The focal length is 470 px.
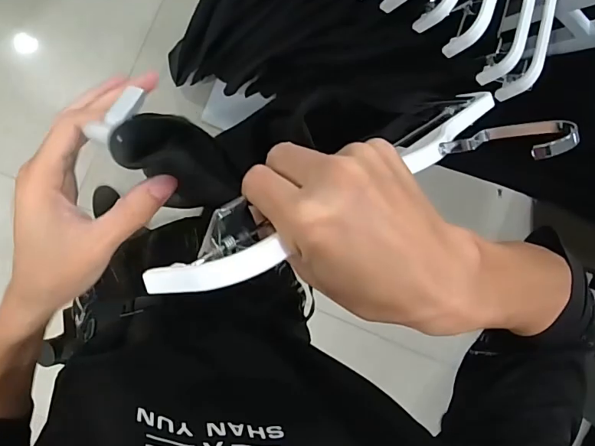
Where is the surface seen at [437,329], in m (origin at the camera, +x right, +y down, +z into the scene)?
(0.075, 0.052, 0.233)

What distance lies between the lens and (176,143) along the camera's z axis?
254mm

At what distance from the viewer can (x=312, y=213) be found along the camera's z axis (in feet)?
0.643

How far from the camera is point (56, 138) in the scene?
24.1 centimetres

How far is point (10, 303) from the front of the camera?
254mm

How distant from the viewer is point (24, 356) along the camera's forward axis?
0.944 feet

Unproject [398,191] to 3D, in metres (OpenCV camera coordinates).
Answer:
(0.048, -0.014, 0.219)

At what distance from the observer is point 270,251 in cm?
21.2

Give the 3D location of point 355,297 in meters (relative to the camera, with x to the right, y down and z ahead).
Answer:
(0.029, 0.034, 0.221)

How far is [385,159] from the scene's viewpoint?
8.75 inches

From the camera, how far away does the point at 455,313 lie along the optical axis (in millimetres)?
232

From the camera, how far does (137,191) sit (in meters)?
0.251
